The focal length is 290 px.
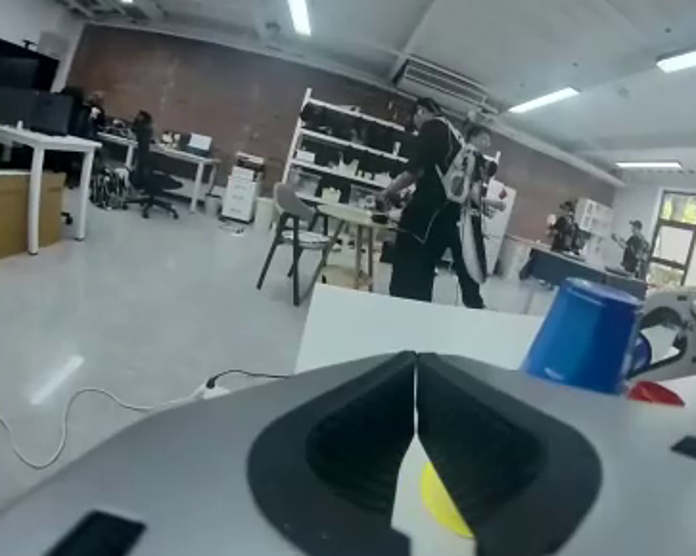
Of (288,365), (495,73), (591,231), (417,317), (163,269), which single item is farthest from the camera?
(591,231)

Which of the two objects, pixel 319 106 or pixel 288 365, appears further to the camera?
pixel 319 106

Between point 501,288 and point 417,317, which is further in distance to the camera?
point 501,288

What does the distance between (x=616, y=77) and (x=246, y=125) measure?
482.4 centimetres

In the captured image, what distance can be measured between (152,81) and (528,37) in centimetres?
520.6

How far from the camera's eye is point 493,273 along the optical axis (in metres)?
4.361

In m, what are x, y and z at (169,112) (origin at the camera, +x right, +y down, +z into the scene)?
(-2.848, -2.345, 3.768)

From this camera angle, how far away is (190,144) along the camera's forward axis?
3.770 metres

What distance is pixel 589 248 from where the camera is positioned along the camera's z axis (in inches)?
142.65

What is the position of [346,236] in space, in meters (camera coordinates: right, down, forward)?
(-0.033, -0.538, 3.826)

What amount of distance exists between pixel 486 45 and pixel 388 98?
186.8 cm

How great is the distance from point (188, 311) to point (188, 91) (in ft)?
12.654

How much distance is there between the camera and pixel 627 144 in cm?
286.6

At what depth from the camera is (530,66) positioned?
2.329 metres

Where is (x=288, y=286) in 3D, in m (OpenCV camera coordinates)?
(-0.477, 0.074, 2.388)

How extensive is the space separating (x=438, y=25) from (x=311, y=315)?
3.407 meters

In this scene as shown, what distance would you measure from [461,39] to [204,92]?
12.273 feet

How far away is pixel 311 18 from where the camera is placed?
2.781 meters

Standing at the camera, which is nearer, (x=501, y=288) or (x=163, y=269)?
(x=163, y=269)

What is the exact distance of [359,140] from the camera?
360.1 centimetres

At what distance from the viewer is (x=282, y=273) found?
260.0 cm

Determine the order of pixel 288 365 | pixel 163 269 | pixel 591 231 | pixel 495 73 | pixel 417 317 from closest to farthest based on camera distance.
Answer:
pixel 417 317 → pixel 288 365 → pixel 163 269 → pixel 495 73 → pixel 591 231

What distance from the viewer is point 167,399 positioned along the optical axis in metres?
1.104
